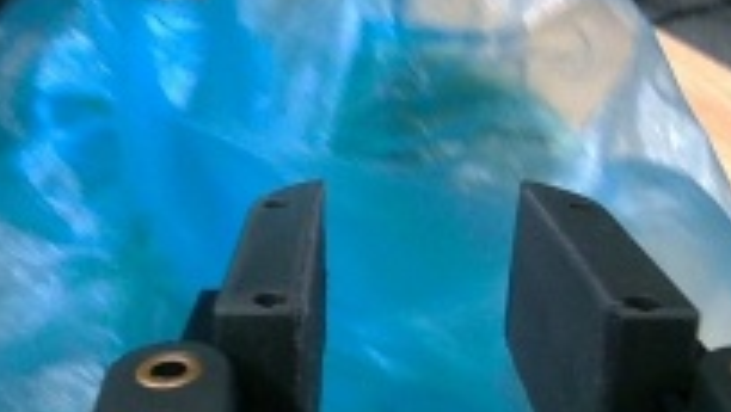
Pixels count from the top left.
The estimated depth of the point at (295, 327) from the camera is 7 centimetres.
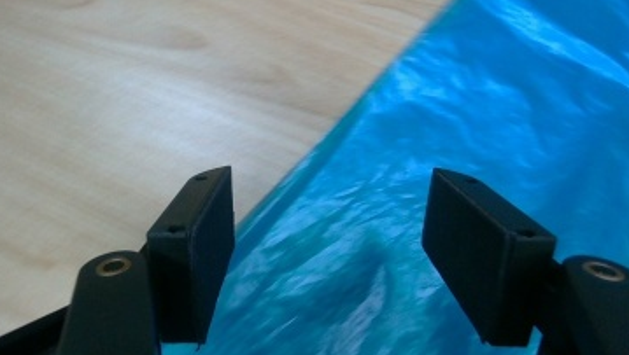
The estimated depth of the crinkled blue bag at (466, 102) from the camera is 15 centimetres.
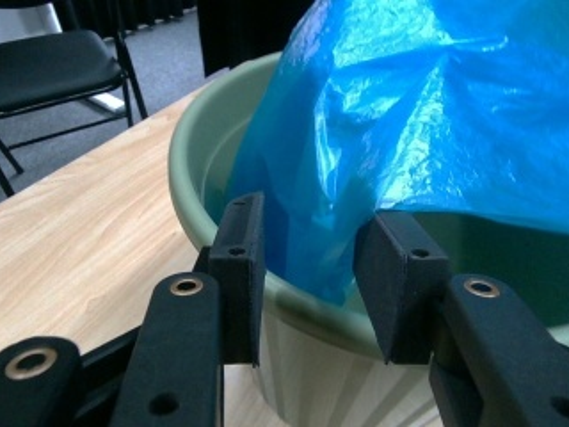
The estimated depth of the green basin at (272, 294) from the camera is 10 centimetres.
